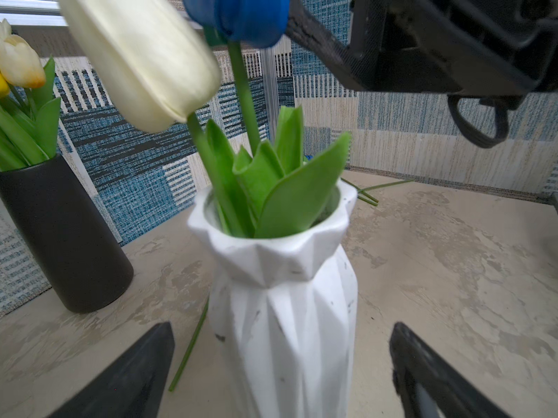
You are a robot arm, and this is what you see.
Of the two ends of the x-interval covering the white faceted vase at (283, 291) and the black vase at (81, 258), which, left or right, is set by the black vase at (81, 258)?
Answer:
Left
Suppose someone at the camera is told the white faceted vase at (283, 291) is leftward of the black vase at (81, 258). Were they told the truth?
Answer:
No
